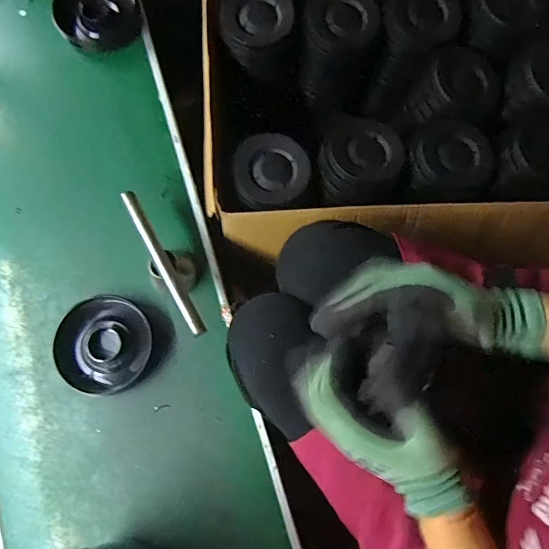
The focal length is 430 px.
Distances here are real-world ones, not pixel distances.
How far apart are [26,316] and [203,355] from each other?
24.0 centimetres

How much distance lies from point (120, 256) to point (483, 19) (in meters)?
0.635

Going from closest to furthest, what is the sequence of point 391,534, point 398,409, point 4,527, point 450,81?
point 398,409
point 391,534
point 4,527
point 450,81

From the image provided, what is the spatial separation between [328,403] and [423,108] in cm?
50.2

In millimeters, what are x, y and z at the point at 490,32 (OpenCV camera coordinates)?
(324, -362, 633)

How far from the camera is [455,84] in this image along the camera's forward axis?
63.6cm

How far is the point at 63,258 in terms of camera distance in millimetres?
587

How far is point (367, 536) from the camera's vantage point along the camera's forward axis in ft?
1.558

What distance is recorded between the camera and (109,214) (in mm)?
600

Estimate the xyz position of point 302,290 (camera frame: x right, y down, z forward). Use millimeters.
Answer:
(32, 17, 469)

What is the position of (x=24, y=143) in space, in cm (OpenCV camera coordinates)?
(-36.3, -19.1, 63.5)

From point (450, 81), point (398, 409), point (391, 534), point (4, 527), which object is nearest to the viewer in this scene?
point (398, 409)

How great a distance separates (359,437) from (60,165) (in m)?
0.547

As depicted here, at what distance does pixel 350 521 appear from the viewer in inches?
19.00

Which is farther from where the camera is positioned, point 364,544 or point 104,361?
point 104,361

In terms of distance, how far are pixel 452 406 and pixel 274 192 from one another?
364mm

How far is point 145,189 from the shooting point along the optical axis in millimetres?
608

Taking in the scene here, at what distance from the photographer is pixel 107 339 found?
0.546 meters

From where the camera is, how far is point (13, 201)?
0.611 m

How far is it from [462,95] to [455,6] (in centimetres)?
13.7

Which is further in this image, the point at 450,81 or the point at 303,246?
the point at 450,81

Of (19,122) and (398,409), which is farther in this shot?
(19,122)

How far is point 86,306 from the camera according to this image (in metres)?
0.549
